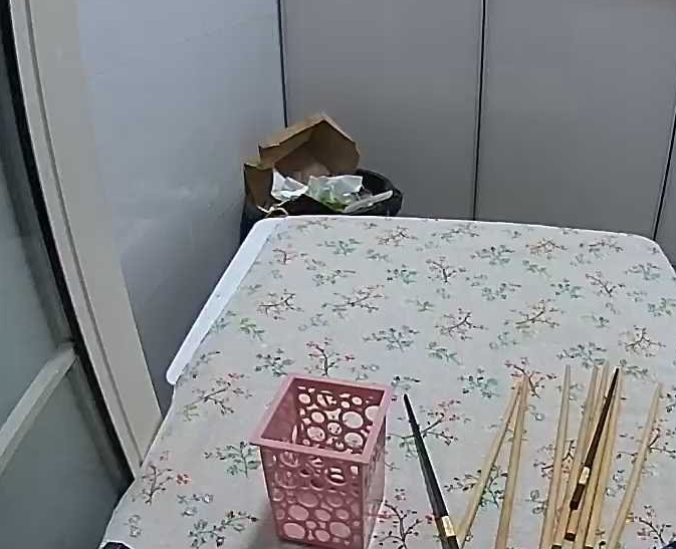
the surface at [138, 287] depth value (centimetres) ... 77
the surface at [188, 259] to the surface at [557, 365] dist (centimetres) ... 56
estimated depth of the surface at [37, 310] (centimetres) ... 41
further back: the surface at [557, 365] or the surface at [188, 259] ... surface at [188, 259]
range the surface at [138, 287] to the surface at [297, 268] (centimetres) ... 21
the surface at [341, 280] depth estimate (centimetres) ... 75
